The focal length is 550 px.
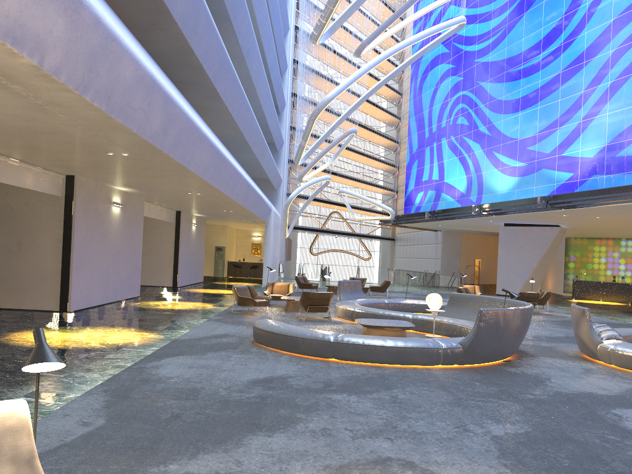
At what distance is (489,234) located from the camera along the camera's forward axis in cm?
4586

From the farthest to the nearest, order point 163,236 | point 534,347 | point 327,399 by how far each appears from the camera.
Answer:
point 163,236 → point 534,347 → point 327,399

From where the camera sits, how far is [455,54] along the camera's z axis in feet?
111

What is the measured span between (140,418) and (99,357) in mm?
3322

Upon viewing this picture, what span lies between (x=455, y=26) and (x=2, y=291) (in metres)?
21.1

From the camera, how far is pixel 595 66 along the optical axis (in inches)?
905

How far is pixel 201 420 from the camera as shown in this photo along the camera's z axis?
18.0ft

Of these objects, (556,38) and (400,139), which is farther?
(400,139)

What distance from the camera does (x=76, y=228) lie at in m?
13.8

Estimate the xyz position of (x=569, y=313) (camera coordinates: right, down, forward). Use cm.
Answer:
(955, 219, 2057)

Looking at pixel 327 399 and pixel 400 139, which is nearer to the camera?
pixel 327 399

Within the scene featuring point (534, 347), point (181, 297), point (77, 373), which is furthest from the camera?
point (181, 297)

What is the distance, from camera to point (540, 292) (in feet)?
73.0

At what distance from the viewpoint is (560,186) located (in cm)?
2464

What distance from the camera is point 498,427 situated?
5744 mm

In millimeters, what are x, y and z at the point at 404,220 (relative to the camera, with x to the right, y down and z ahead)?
(6011, -2421, 37127)

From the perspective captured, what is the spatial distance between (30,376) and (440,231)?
39.8 metres

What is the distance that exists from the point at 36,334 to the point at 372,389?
517 centimetres

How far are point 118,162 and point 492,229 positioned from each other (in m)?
29.3

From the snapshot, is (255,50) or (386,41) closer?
(255,50)

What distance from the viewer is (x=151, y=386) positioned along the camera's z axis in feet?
22.1

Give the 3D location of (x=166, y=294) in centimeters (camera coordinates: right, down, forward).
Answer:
(-559, 146, 2042)

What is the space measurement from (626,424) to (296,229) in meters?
38.1
